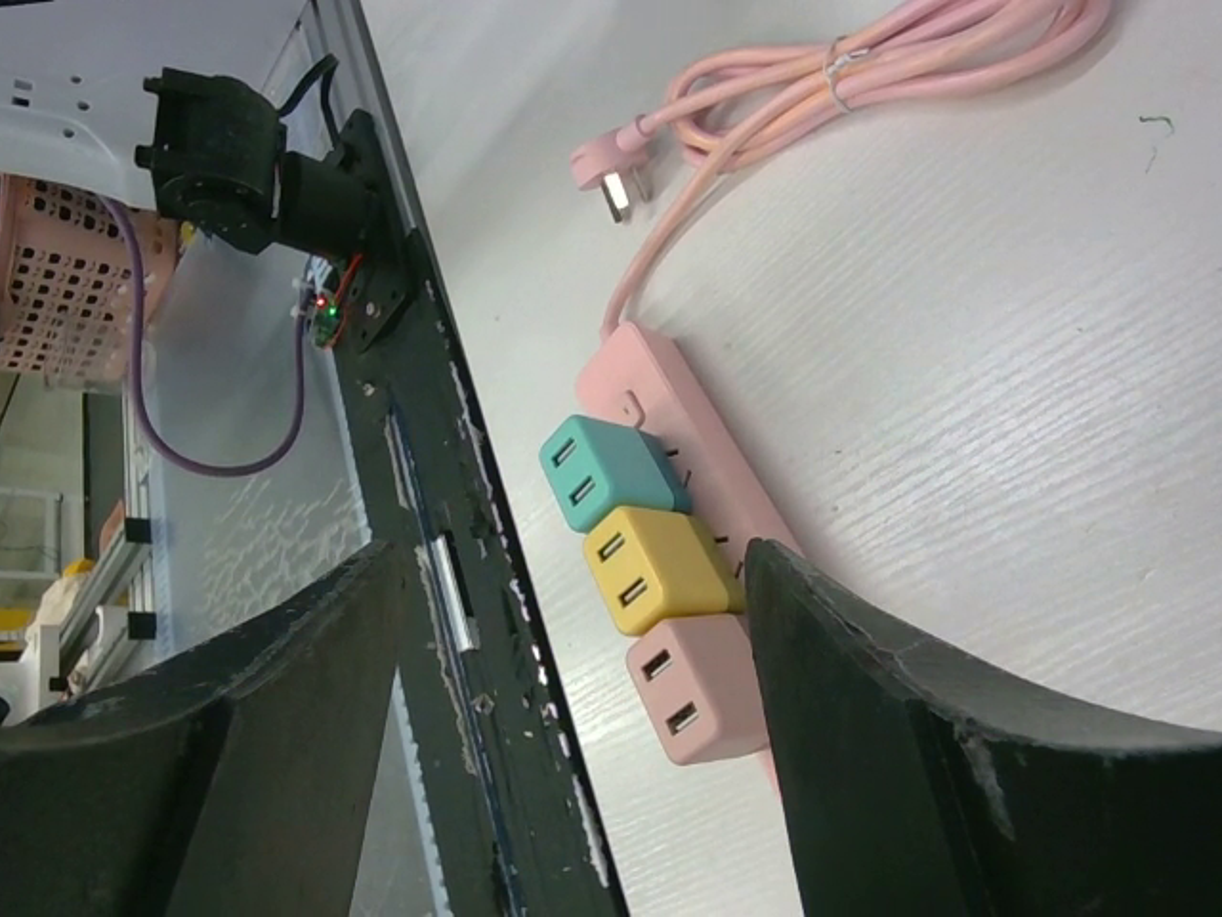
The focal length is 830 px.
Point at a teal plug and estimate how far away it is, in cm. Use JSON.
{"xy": [610, 469], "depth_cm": 28.6}
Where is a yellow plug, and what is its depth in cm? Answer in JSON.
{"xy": [653, 558], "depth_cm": 26.3}
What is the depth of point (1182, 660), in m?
0.218
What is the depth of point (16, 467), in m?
4.631
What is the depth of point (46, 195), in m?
0.805
